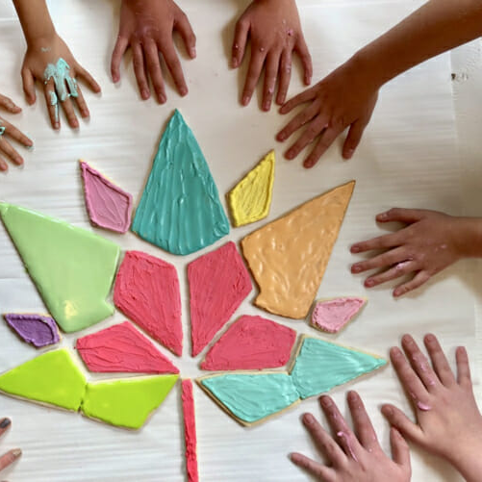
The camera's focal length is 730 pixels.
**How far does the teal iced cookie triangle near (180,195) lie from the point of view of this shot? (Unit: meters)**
Approx. 1.34 m.

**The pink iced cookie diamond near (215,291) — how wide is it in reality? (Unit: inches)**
Approx. 4 in.

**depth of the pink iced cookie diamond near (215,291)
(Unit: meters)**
Approx. 1.33 m.

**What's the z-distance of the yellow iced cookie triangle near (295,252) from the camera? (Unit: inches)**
Approx. 52 in.

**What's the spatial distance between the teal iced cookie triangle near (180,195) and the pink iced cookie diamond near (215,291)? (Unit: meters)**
Approx. 0.19 m.

